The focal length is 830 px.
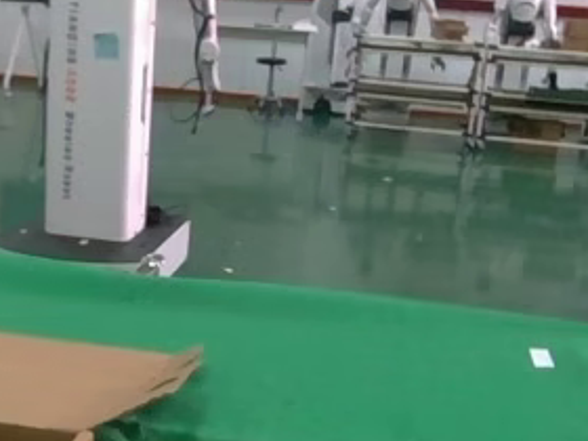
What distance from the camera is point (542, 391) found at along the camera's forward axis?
0.649 meters

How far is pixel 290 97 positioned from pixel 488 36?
152.6 centimetres

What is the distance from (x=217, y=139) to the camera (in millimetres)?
5516

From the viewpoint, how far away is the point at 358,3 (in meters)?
6.092

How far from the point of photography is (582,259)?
3800 mm

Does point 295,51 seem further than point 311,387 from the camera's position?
Yes

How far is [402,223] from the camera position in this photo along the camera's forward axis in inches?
160.64

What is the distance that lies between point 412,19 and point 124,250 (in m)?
4.021

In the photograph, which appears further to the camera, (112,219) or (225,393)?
(112,219)

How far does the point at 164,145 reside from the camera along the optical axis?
17.304ft

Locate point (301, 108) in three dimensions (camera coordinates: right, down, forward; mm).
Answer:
(45, -864, 6421)

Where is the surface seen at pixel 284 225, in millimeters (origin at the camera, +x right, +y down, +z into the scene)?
(-51, 27, 3898)

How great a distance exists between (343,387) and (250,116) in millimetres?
5790

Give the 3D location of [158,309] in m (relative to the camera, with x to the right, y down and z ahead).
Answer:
(-0.125, 0.082, 0.749)

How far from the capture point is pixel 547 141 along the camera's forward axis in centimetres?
600.5

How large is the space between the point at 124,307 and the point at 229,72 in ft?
19.521

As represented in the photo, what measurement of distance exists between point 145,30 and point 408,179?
104.23 inches

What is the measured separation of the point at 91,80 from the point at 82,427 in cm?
218.2

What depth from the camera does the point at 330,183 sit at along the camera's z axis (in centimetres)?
468.6

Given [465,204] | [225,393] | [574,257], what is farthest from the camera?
[465,204]

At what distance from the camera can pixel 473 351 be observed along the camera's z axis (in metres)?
0.714

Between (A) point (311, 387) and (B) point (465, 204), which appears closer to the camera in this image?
(A) point (311, 387)

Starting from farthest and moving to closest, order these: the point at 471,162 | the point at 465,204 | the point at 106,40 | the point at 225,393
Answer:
1. the point at 471,162
2. the point at 465,204
3. the point at 106,40
4. the point at 225,393
